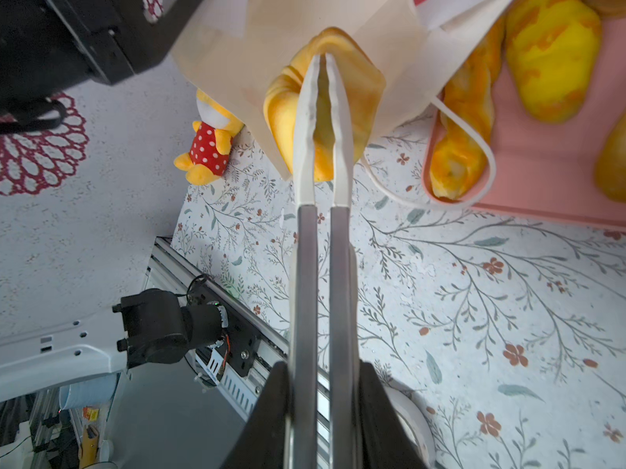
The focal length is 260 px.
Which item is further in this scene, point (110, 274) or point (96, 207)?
point (110, 274)

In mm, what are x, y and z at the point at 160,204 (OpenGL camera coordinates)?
(-362, 68, -644)

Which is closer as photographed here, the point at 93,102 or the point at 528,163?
the point at 528,163

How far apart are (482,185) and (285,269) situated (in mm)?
274

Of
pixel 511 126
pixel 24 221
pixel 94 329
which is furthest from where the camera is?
pixel 24 221

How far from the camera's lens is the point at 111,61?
14.3cm

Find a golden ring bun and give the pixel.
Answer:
(361, 81)

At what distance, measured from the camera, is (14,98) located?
139 millimetres

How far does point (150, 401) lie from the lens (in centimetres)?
56.9

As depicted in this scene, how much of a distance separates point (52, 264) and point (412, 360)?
66.6cm

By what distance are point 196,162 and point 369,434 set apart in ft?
1.661

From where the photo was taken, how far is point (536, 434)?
212 millimetres

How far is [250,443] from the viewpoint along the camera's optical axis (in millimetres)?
56

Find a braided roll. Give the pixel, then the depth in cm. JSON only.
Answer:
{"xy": [459, 154], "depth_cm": 24.9}

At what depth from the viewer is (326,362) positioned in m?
0.325

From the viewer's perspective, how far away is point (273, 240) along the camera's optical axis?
1.388 ft

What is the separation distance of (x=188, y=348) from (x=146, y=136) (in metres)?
0.437

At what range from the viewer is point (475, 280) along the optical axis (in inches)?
9.87

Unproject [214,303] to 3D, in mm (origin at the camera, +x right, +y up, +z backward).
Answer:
(-168, -111, -462)
